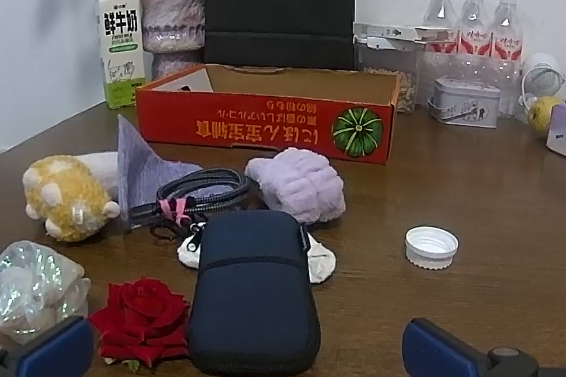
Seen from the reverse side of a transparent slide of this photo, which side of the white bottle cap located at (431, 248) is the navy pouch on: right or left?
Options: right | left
right
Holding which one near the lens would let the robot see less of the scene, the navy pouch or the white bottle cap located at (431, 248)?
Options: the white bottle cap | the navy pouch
the navy pouch
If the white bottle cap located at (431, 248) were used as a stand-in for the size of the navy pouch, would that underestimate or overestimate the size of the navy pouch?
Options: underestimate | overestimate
underestimate
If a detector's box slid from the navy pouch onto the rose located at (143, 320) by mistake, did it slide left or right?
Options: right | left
left
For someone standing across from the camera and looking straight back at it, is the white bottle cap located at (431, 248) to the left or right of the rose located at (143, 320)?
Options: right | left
left
